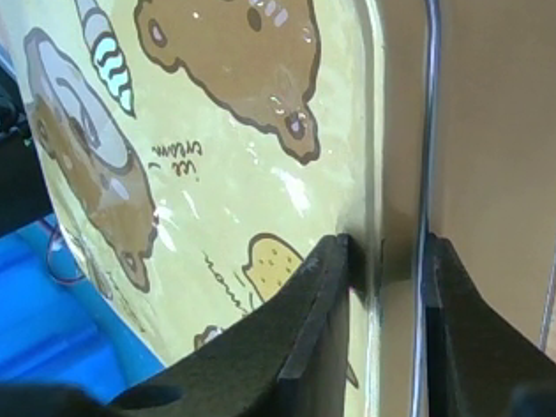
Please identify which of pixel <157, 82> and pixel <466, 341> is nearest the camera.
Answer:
pixel <466, 341>
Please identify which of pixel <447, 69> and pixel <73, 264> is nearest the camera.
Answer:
pixel <447, 69>
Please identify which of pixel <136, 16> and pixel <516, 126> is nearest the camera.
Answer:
pixel <516, 126>
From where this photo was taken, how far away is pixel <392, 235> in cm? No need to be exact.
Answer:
14 cm
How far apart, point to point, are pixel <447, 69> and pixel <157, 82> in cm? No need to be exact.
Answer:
8 cm
